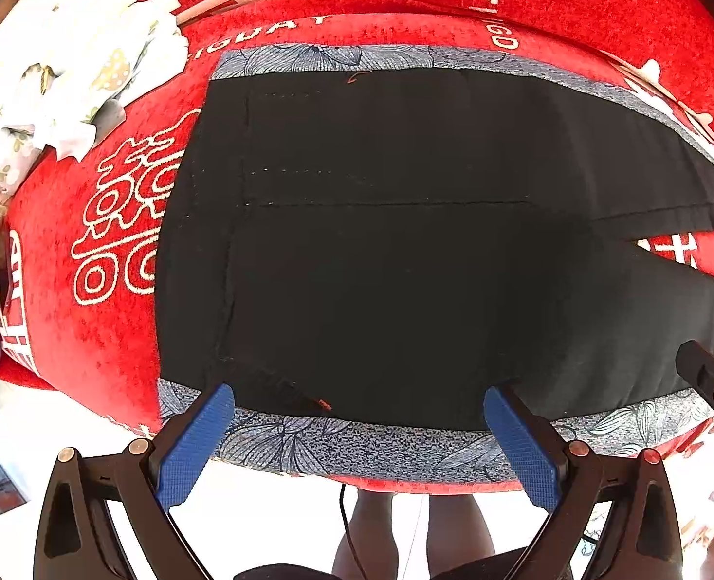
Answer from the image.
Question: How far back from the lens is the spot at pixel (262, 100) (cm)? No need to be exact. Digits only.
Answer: 20

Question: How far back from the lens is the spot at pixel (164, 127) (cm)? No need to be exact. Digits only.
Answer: 21

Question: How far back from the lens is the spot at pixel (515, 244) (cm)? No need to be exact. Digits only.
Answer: 17

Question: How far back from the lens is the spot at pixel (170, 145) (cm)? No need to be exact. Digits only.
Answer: 21

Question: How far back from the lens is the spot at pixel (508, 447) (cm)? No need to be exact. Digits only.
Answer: 8

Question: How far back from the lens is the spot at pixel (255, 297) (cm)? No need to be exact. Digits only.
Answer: 19

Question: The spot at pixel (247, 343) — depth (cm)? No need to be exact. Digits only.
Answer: 19

